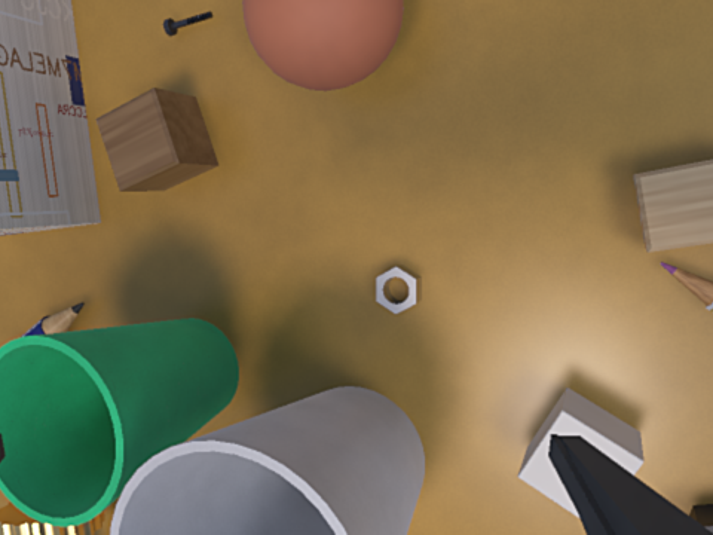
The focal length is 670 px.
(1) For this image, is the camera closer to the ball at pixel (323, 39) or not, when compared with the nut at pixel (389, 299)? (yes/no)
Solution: yes
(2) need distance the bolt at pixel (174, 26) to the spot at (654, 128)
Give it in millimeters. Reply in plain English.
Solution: It's about 196mm.
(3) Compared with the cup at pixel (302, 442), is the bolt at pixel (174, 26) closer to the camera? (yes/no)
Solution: no
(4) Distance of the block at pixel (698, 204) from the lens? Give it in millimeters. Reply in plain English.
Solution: The block at pixel (698, 204) sits about 210mm away.
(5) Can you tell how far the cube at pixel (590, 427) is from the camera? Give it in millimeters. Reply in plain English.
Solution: Close to 221mm.
